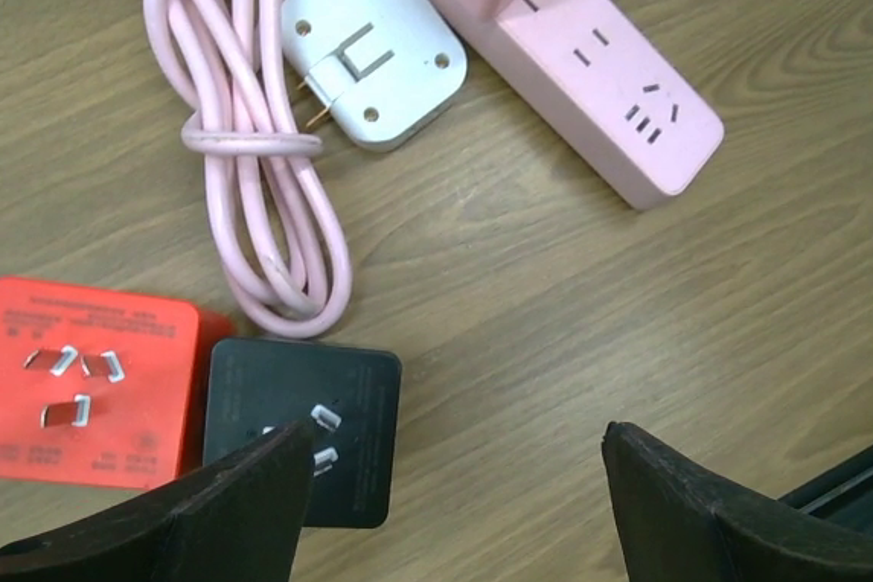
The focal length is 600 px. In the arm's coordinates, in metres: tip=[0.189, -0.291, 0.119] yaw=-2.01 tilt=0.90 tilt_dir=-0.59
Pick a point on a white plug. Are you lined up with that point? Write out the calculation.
White plug: at (370, 63)
Spot straight below the gripper: (424, 405)
Gap right in the image ≈ -0.021 m
Gap up in the image ≈ 0.134 m
Image right, in the arm's axes = (cos(yaw), sin(yaw)) = (cos(-2.01), sin(-2.01)) = (-0.425, -0.905)
Image up, in the arm's axes = (-sin(yaw), cos(yaw)) = (0.905, -0.425)
Move = gap right × image right + gap up × image up = -0.021 × (-0.425, -0.905) + 0.134 × (0.905, -0.425) = (0.130, -0.038) m
New position = tip + move = (0.189, -0.291) + (0.130, -0.038) = (0.319, -0.329) m
Distance to move = √(0.130² + (-0.038)²) = 0.135 m
Lined up (within 0.02 m)? 0.135 ≥ 0.02, so no
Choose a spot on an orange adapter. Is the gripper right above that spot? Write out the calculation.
Orange adapter: at (89, 383)
Spot straight below the gripper: (424, 405)
Gap right in the image ≈ -0.103 m
Gap up in the image ≈ 0.013 m
Image right, in the arm's axes = (cos(yaw), sin(yaw)) = (cos(-2.01), sin(-2.01)) = (-0.425, -0.905)
Image up, in the arm's axes = (-sin(yaw), cos(yaw)) = (0.905, -0.425)
Move = gap right × image right + gap up × image up = -0.103 × (-0.425, -0.905) + 0.013 × (0.905, -0.425) = (0.056, 0.088) m
New position = tip + move = (0.189, -0.291) + (0.056, 0.088) = (0.245, -0.203) m
Distance to move = √(0.056² + 0.088²) = 0.104 m
Lined up (within 0.02 m)? 0.104 ≥ 0.02, so no
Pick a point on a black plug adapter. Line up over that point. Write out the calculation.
Black plug adapter: at (358, 384)
Spot straight below the gripper: (424, 405)
Gap right in the image ≈ -0.025 m
Gap up in the image ≈ 0.011 m
Image right, in the arm's axes = (cos(yaw), sin(yaw)) = (cos(-2.01), sin(-2.01)) = (-0.425, -0.905)
Image up, in the arm's axes = (-sin(yaw), cos(yaw)) = (0.905, -0.425)
Move = gap right × image right + gap up × image up = -0.025 × (-0.425, -0.905) + 0.011 × (0.905, -0.425) = (0.021, 0.018) m
New position = tip + move = (0.189, -0.291) + (0.021, 0.018) = (0.210, -0.273) m
Distance to move = √(0.021² + 0.018²) = 0.028 m
Lined up before the move (within 0.02 m)? 0.028 ≥ 0.02, so no
